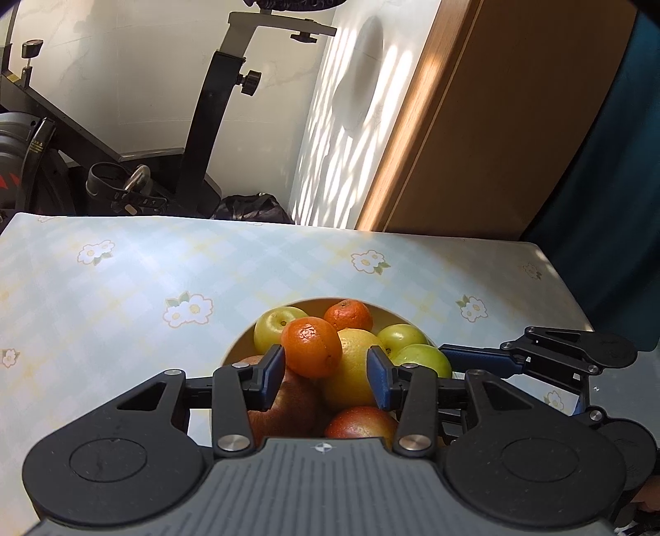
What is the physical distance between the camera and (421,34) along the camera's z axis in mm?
291

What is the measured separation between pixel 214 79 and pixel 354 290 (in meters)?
0.49

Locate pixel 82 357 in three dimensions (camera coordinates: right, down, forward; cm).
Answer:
(-20.4, 6.7, 19.2)

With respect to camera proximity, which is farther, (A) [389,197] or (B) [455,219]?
(B) [455,219]

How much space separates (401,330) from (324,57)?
2.666ft

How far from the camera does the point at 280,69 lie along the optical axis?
729mm

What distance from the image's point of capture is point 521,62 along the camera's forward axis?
243 millimetres

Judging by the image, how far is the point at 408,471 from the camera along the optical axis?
51 millimetres

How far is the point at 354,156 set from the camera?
0.53 metres

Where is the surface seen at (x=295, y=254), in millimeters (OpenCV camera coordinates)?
(-32, -26, 333)

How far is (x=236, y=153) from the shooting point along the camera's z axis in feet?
2.98

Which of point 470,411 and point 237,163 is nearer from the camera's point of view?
point 470,411

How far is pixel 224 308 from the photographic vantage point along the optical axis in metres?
0.27

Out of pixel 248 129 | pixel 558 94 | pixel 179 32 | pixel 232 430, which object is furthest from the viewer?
pixel 248 129

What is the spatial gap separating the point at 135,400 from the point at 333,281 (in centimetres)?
25.5

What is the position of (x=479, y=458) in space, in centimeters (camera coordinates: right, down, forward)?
(3.2, 3.8, 5.0)

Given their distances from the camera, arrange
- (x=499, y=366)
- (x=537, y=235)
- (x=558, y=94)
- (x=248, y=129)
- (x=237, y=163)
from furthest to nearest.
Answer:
(x=237, y=163), (x=248, y=129), (x=537, y=235), (x=558, y=94), (x=499, y=366)

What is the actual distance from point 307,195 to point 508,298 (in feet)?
2.06

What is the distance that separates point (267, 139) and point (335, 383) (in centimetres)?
89.9

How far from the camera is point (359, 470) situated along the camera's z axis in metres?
0.05

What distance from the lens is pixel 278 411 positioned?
15.9 centimetres

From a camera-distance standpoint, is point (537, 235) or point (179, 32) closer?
point (537, 235)

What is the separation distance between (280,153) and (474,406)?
3.302ft
